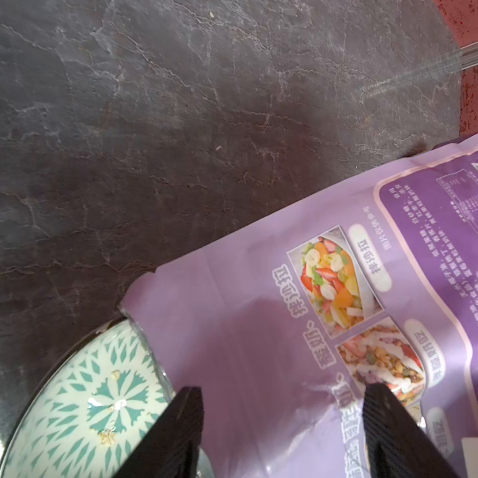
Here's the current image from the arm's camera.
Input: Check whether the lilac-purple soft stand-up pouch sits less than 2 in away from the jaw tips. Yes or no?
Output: No.
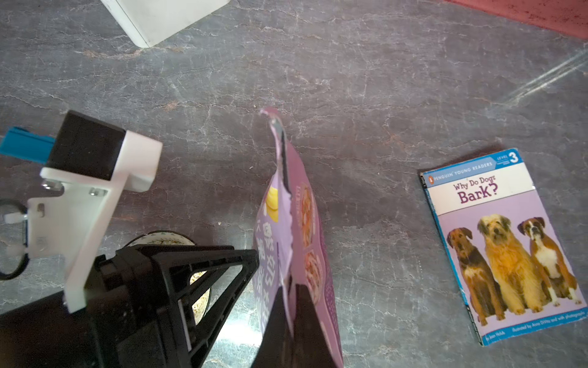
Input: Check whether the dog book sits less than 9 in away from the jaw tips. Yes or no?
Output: No.
